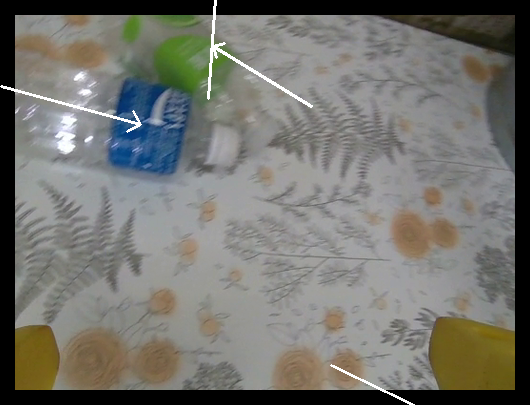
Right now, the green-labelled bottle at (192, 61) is 0.228m from the gripper tips.
